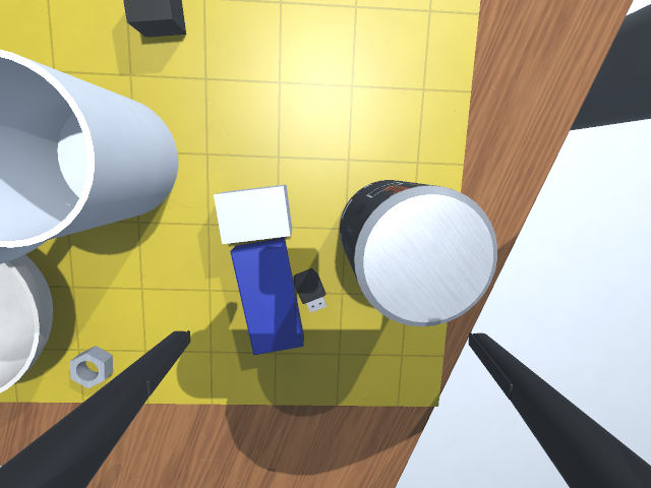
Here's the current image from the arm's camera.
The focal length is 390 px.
Query: How far from the camera would you say the can @ (418,250) is, in millimeters?
Result: 193 mm.
Query: How far from the camera would you say the nut @ (85,373) is, in millimeters?
Result: 309 mm.
Query: How far from the camera would you say the plug @ (310,289) is, in millimeters?
Result: 302 mm.
Query: How far from the camera would you say the mug @ (59,156) is, in millimeters?
Result: 279 mm.
Query: How far from the camera would you say point (59,32) is, in millimeters?
Result: 268 mm.
Query: How far from the camera would you say the block @ (253,214) is, in millimeters?
Result: 264 mm.
Query: Could you tell me how far apart point (336,48) and the mug @ (59,156) really are, in millimeters?
Result: 213 mm.
Query: Point (332,471) and point (336,48): which is further from the camera?
Result: Point (332,471).
